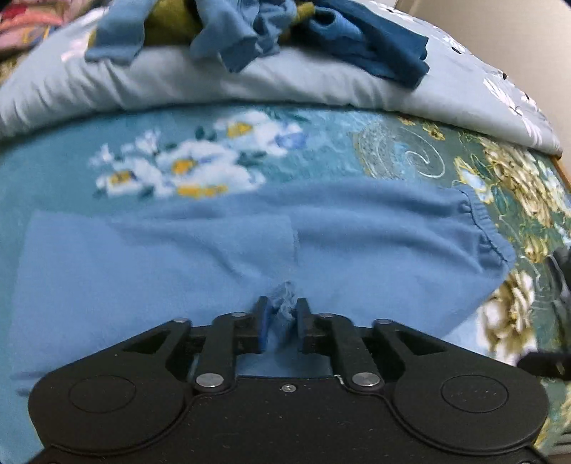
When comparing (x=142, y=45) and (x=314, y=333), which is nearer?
(x=314, y=333)

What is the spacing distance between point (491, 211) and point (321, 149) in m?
0.266

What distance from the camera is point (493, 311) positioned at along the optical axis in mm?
225

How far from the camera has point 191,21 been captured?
213 mm

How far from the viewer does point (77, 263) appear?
13.9 centimetres

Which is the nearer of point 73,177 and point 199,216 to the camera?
point 199,216

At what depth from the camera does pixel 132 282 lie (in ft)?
0.480

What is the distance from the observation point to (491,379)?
0.048 m

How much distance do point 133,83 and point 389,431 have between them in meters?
0.355

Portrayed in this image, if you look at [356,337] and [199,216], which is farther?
[199,216]

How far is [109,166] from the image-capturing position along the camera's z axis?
22.5cm

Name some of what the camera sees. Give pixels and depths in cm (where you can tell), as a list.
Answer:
- floral bedspread (518, 178)
- pale blue folded quilt (214, 81): 26.2 cm

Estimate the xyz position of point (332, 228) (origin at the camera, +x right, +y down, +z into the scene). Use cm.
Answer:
(3.0, -0.7, 19.2)

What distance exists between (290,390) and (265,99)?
0.319 metres

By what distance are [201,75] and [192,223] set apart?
0.653ft

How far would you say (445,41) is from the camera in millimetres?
783

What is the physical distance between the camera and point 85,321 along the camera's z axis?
0.125 metres

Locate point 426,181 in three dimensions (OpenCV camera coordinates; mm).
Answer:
(170, -72, 298)
